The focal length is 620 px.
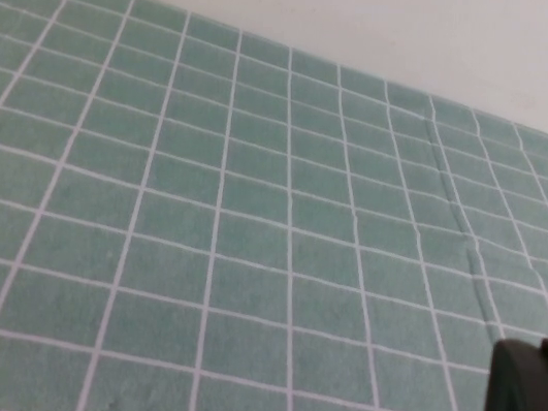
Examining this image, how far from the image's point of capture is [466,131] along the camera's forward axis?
0.617m

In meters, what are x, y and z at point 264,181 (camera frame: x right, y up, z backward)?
(-0.007, 0.017, -0.442)

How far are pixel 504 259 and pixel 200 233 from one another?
9.49 inches

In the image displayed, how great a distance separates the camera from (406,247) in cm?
44.4

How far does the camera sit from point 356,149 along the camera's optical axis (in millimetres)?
519

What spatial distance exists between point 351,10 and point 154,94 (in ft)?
0.749

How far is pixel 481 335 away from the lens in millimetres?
404

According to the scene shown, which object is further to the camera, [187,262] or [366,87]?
[366,87]

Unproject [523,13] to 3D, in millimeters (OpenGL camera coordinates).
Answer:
(238, 183, -598)

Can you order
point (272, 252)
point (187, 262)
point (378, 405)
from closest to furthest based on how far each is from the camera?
point (378, 405)
point (187, 262)
point (272, 252)

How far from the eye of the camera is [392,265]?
0.423 meters

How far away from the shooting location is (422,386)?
355mm

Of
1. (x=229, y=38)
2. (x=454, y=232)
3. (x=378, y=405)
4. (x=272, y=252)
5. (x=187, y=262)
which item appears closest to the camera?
(x=378, y=405)

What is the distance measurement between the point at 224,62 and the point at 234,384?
31.8cm

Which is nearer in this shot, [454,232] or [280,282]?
[280,282]

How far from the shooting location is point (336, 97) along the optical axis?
0.572m

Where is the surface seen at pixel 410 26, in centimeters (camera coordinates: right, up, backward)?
(13.2, 17.4, -60.7)

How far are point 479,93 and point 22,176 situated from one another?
0.473 metres

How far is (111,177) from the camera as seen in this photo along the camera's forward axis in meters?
0.391

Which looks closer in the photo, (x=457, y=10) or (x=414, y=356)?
(x=414, y=356)

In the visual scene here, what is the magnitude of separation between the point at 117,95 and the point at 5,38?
89mm

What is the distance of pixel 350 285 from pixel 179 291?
0.371 feet

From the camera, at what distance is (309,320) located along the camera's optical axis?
0.360 meters
